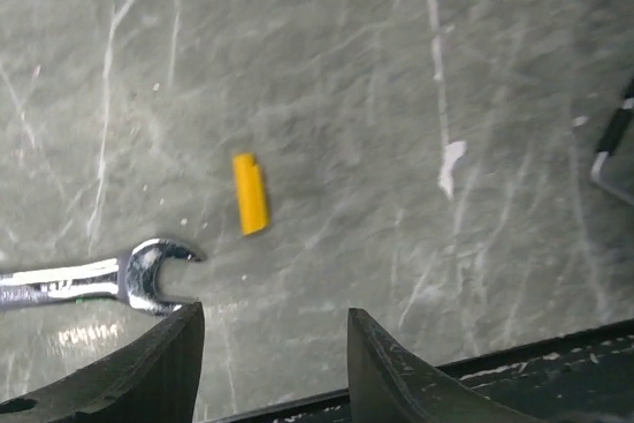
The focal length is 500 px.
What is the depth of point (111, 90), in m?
0.24
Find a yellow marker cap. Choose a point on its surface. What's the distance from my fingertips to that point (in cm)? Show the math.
Where the fingertips would meet: pixel (275, 315), depth ≈ 14.9 cm
Yellow marker cap: pixel (251, 195), depth ≈ 25.6 cm
Ahead = object depth - fingertip depth = 25.6 - 14.9 = 10.7 cm
Right of the fingertips ≈ -1.7 cm
Down from the fingertips ≈ -4.9 cm
Total distance = sqrt(ahead^2 + right^2 + down^2) = sqrt(10.7^2 + (-1.7)^2 + (-4.9)^2) = 11.9 cm
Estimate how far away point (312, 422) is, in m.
0.30
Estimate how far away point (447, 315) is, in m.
0.30
